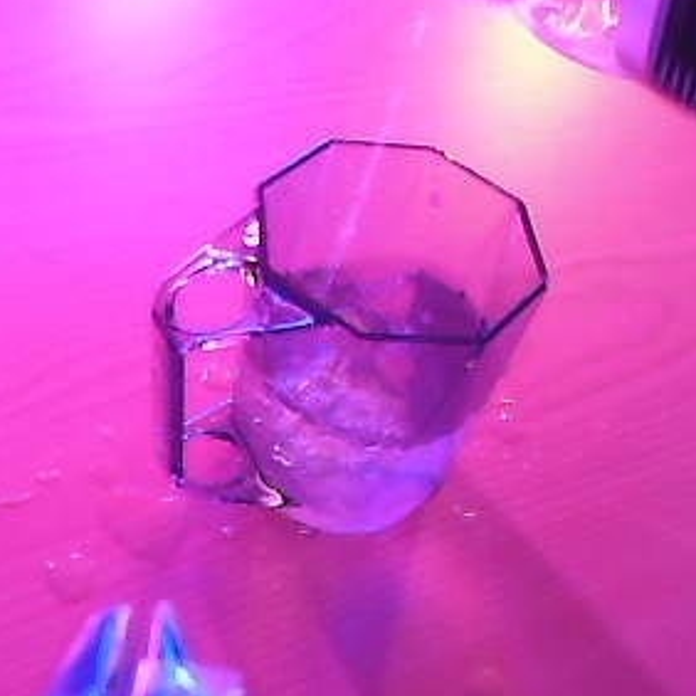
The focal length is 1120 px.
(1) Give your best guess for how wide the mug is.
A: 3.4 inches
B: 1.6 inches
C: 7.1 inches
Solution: A
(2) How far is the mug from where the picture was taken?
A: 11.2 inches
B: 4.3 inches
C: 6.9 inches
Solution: A
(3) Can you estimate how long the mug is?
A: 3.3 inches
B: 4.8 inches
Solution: B
